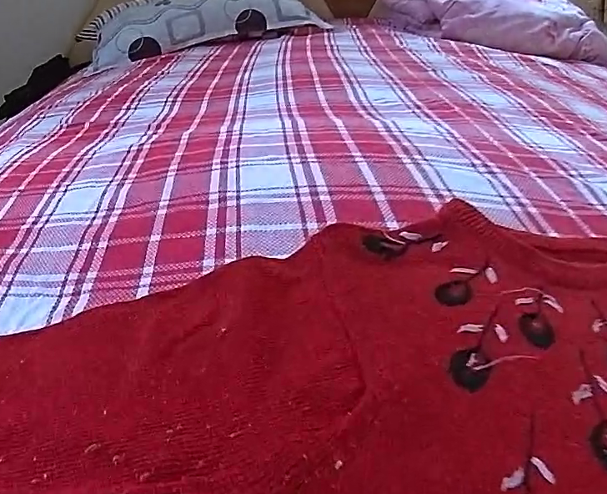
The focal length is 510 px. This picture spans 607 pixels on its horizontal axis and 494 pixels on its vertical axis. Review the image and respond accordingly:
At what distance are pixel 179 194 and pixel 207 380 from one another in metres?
0.226

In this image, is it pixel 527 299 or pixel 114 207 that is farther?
pixel 114 207

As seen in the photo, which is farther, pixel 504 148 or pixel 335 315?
pixel 504 148

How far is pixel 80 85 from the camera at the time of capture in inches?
39.36

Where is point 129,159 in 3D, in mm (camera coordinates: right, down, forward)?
(-179, -97, 516)

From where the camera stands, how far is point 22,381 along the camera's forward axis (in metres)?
0.232

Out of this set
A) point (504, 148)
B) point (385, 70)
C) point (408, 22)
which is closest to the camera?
point (504, 148)

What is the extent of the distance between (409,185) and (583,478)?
280 mm

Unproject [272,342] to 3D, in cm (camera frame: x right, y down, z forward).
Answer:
(-1.5, 4.7, 24.8)

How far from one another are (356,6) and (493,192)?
4.622 feet

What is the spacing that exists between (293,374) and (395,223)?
0.550 ft

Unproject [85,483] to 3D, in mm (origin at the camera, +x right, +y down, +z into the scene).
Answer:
(-88, 91, 176)

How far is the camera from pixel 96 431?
7.89 inches

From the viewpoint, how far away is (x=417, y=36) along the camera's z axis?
1.188 m

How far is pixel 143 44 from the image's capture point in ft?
3.771

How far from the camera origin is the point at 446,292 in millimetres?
281

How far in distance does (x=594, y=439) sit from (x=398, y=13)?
1426 mm

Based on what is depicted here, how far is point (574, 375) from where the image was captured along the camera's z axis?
22.2 centimetres

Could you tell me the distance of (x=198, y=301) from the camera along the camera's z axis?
0.283 metres

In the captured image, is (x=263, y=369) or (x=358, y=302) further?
(x=358, y=302)

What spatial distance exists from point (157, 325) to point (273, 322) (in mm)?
64

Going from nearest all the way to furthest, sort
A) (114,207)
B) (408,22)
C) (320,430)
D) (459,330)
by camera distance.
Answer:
(320,430) < (459,330) < (114,207) < (408,22)

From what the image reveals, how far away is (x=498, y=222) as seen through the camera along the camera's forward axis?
369 millimetres
